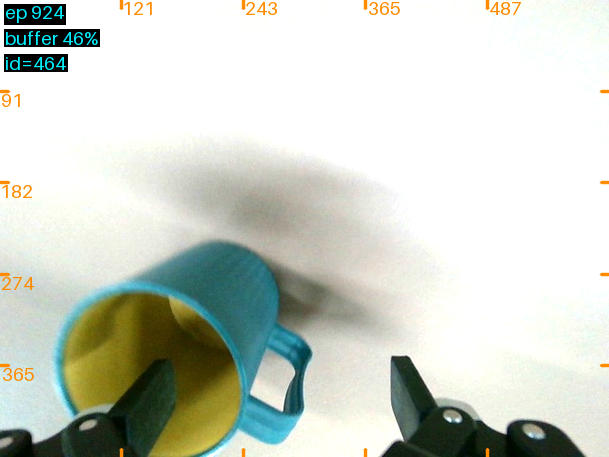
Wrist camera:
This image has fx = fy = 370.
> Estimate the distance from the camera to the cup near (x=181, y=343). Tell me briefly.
I'd estimate 229 mm.
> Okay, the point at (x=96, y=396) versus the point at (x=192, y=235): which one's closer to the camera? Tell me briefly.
Pretty sure it's the point at (x=96, y=396).
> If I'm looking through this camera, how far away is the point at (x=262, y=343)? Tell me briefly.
Estimated at 187 mm.
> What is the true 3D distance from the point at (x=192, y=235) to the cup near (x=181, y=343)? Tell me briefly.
I get 68 mm.
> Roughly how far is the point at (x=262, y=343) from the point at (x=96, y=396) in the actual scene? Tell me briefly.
It comes to 78 mm.
